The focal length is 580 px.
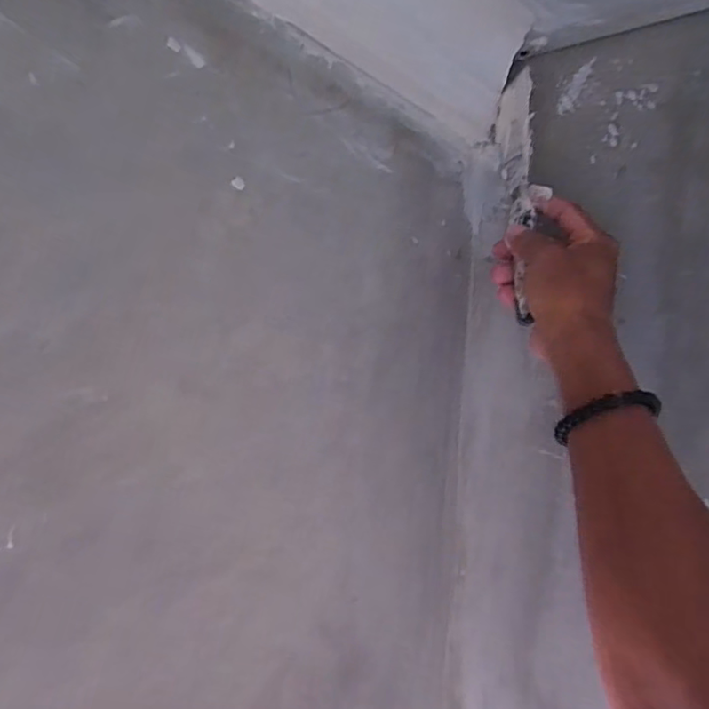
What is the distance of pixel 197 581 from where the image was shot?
1.018 ft

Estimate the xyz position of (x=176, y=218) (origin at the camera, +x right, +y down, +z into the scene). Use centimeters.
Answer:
(-8.8, -6.7, 28.6)

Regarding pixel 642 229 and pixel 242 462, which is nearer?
pixel 242 462

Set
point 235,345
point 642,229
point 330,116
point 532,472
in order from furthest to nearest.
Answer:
point 532,472
point 642,229
point 330,116
point 235,345

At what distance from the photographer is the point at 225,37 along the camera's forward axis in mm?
305

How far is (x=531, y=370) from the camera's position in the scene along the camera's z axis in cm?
49.6

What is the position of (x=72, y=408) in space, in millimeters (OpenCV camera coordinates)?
(-123, 23, 254)

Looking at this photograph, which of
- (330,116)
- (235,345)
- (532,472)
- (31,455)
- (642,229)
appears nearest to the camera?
(31,455)

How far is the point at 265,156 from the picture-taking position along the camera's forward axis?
13.05 inches

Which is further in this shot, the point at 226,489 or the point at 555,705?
the point at 555,705

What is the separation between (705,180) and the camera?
16.55 inches

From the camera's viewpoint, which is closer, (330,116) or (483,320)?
(330,116)

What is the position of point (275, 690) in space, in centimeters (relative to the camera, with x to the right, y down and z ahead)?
(-4.8, 20.7, 35.8)

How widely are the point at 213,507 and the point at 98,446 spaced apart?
0.077m

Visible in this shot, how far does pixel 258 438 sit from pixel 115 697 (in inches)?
5.58

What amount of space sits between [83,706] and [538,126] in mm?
508

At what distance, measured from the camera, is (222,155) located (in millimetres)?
309

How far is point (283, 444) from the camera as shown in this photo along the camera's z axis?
35.5 centimetres

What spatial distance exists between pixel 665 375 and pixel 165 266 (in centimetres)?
35.6

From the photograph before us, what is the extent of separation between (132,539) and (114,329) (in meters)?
0.102

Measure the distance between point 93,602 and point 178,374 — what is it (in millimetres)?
111

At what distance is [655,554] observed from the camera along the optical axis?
284 mm

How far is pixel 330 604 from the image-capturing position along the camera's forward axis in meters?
0.400
